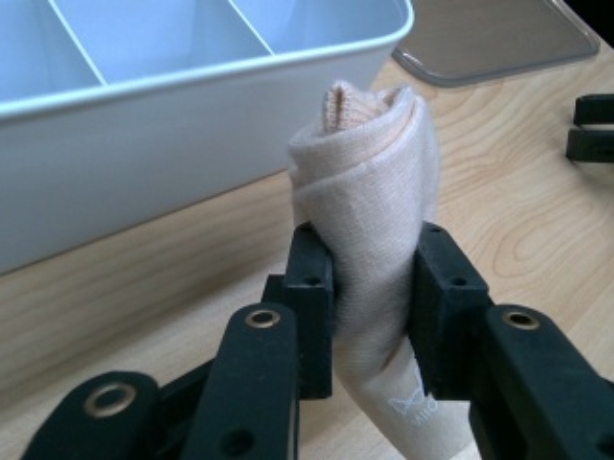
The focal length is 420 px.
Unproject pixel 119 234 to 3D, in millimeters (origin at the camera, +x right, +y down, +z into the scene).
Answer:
(-71, 2, 162)

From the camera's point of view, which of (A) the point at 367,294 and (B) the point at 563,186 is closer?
(A) the point at 367,294

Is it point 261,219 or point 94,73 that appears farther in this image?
point 261,219

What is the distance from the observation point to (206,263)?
0.17 m

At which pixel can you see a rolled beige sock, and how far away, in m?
(365, 181), 0.080 m

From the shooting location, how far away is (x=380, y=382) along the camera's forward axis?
0.09 m

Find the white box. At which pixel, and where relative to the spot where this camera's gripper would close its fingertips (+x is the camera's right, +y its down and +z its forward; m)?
(112, 163), offset (-0.070, -0.026, 0.006)

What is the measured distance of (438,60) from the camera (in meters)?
0.30

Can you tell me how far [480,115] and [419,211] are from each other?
236 millimetres

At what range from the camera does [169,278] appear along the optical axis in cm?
16.0

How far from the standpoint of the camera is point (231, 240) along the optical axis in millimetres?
176

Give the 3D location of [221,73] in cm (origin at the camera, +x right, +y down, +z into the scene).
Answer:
(-2.3, -4.1, 11.1)

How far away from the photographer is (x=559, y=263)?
24.0 centimetres

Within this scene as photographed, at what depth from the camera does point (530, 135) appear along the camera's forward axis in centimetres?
30.1

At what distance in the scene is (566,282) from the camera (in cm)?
23.4

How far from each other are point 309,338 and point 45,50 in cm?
15.6

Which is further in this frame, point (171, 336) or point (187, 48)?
point (187, 48)

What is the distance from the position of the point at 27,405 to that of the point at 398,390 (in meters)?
0.11
